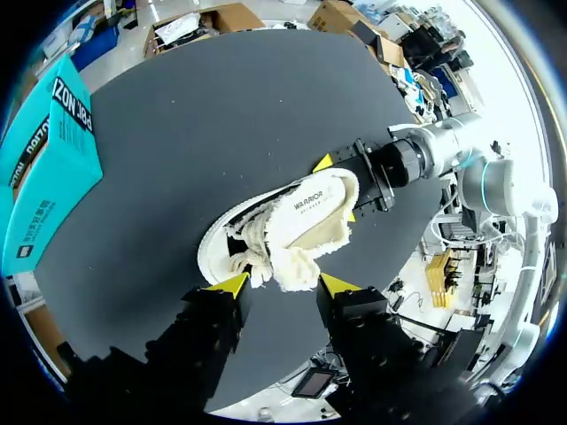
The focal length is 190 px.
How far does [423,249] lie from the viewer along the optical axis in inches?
60.96

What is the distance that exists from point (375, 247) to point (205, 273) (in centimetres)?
31.9

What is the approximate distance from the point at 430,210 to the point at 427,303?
2254mm

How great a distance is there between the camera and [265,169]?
0.282m

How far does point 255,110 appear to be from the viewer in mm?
284

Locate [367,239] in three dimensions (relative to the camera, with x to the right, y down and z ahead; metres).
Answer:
(0.163, 0.064, 0.345)

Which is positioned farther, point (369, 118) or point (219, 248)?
point (369, 118)

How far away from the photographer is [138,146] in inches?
8.39

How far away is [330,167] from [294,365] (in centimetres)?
37.9

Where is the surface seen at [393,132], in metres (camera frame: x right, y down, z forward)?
(0.197, -0.137, 0.279)

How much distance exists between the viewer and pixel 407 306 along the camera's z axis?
150.4 centimetres

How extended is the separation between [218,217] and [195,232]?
4.0 centimetres

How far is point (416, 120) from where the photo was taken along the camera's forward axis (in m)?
0.947

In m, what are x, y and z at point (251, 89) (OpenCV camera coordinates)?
(-0.061, -0.211, 0.283)

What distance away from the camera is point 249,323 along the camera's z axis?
25.4 cm

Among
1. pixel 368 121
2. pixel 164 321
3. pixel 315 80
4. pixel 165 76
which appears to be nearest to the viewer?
pixel 164 321

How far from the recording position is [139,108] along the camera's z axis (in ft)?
0.693

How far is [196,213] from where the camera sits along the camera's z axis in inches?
9.54

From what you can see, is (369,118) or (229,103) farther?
(369,118)

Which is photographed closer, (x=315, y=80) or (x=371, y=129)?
(x=315, y=80)

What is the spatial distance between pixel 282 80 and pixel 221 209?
273mm

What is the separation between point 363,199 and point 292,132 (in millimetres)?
168

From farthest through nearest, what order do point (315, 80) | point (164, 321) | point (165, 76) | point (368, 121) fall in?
1. point (368, 121)
2. point (315, 80)
3. point (165, 76)
4. point (164, 321)
